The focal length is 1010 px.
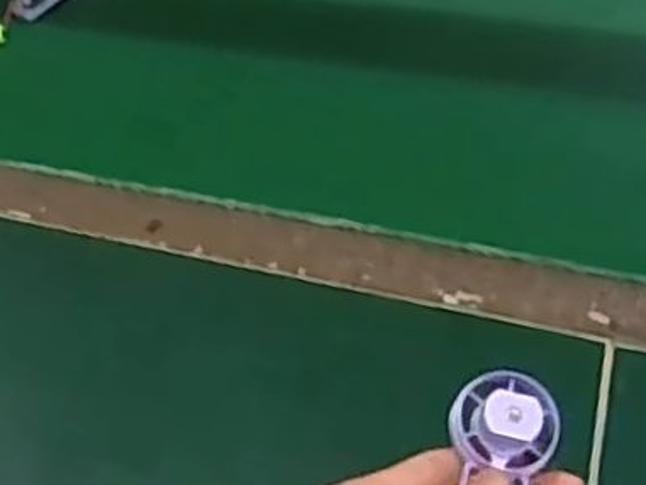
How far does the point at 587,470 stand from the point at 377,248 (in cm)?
16.7

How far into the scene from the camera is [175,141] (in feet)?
2.65

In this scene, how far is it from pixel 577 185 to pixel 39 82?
437 millimetres

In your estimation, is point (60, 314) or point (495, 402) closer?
point (495, 402)

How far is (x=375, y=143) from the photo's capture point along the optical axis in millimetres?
836

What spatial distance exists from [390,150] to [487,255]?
0.908 ft

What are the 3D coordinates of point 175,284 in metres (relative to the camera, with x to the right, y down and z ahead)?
(-0.086, 0.024, 0.580)

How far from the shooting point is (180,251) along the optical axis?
58.8 cm

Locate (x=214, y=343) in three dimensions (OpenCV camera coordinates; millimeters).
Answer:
(-62, 57, 569)

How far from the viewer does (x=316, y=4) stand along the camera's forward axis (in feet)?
2.71

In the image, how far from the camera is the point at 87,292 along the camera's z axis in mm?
580

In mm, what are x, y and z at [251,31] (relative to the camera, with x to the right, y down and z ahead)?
(-59, -173, 817)

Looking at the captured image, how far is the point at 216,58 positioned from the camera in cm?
80.8

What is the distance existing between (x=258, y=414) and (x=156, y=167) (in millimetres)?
313

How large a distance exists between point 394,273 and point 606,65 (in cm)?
33.6

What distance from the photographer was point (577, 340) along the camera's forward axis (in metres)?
0.54

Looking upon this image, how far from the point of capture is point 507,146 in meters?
0.83

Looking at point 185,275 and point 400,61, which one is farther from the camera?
point 400,61

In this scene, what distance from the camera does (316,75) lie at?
32.49 inches

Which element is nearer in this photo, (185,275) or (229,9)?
(185,275)

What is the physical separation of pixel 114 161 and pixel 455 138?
0.914 ft

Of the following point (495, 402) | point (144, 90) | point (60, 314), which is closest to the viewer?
point (495, 402)

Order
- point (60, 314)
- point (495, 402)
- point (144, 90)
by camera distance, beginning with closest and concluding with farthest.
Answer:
point (495, 402), point (60, 314), point (144, 90)
